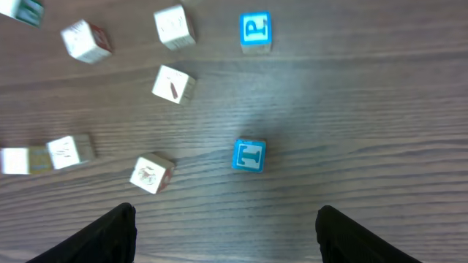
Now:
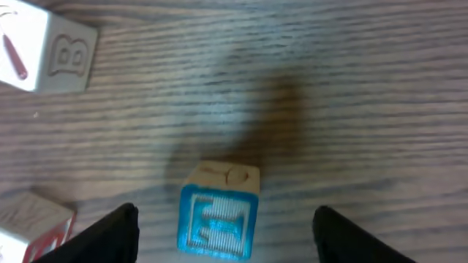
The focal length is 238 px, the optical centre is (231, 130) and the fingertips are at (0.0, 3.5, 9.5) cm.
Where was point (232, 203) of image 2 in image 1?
[255, 147]
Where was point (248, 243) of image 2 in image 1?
[261, 164]
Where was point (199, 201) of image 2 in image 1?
[241, 147]
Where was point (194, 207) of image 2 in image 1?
[240, 149]
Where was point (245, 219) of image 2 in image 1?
[260, 154]
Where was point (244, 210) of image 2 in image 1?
[259, 150]
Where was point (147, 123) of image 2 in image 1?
[214, 120]
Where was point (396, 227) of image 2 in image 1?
[330, 169]
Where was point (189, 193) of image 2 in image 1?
[238, 143]
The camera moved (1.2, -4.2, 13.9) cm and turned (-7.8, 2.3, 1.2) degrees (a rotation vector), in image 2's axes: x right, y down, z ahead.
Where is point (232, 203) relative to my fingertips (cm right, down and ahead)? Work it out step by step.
Same point in image 1: (255, 147)
Lens distortion: small
Corrected for the turn = (255, 147) rotated by (7.8, -2.3, -1.2) degrees = (245, 114)
Shift in y = 114 - 203 = -89 px
Pixels from centre = 114 - 130 = -16 px
Depth = (focal length * move down - pixels from centre * move ahead) / shift = (238 * (-4.2) - (-16) * 13.9) / (-89) = (-999.6 - (-222.4)) / (-89) = -777.2 / (-89) = 8.7 cm
Right of the camera = (x - centre x) * depth / focal length = (232 - 231) * 8.7 / 238 = 0.0 cm
Down from the camera = (y - centre y) * depth / focal length = (203 - 130) * 8.7 / 238 = 2.7 cm
Offset = (right, down, depth) - fingertips = (0.0, 2.7, 8.7) - (0.0, 3.5, 9.5) = (0.0, -0.8, -0.8) cm
If I closed now, would that point be between the fingertips? maybe
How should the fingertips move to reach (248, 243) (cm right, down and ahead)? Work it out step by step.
Same point in image 1: (261, 164)
Lens distortion: small
Corrected for the turn = (261, 164) rotated by (7.8, -2.3, -1.2) degrees = (251, 131)
Shift in y = 131 - 243 = -112 px
Pixels from centre = 131 - 130 = 1 px
Depth = (focal length * move down - pixels from centre * move ahead) / shift = (238 * (-4.2) - 1 * 13.9) / (-112) = (-999.6 - 13.9) / (-112) = -1013.5 / (-112) = 9.0 cm
Right of the camera = (x - centre x) * depth / focal length = (248 - 231) * 9.0 / 238 = 0.6 cm
Down from the camera = (y - centre y) * depth / focal length = (243 - 130) * 9.0 / 238 = 4.3 cm
Offset = (right, down, depth) - fingertips = (0.6, 4.3, 9.0) - (0.0, 3.5, 9.5) = (0.6, 0.8, -0.5) cm
If I closed now, would that point be between the fingertips? yes
